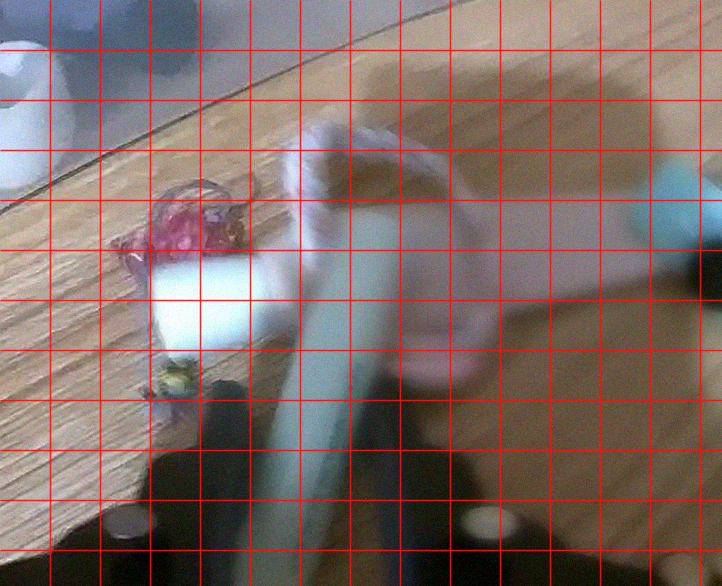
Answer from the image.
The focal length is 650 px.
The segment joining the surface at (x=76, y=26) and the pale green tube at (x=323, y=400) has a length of 4.0 inches.
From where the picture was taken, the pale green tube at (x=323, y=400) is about 4.5 inches away.
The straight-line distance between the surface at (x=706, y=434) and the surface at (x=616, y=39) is 6.1 inches.
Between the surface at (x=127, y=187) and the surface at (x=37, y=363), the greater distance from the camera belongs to the surface at (x=127, y=187).
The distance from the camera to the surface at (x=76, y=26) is 5.2 inches.
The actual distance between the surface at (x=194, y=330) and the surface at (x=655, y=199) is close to 4.5 inches.
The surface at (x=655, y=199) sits 5.9 inches from the camera.
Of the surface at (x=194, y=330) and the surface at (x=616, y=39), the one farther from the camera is the surface at (x=616, y=39).
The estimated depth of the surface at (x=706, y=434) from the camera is 5.6 inches.
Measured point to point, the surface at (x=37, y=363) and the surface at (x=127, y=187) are 2.2 inches apart.
